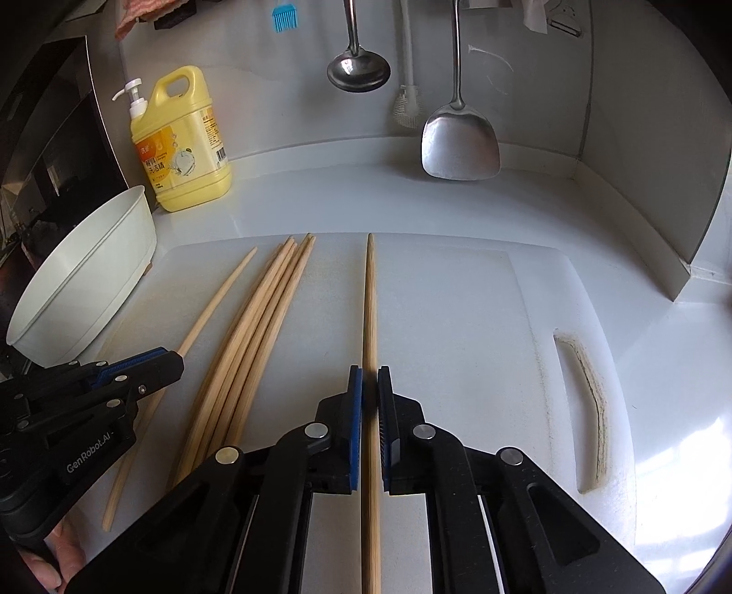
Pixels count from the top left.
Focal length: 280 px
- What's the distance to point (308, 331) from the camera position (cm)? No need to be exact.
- approximately 16 centimeters
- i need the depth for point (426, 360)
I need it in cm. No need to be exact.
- approximately 14 centimeters
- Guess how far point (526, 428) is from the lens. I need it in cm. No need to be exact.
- approximately 11 centimeters
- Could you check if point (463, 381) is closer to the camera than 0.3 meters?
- yes
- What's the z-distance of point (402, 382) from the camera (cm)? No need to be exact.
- approximately 14 centimeters
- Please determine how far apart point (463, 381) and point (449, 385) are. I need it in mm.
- approximately 8 millimeters
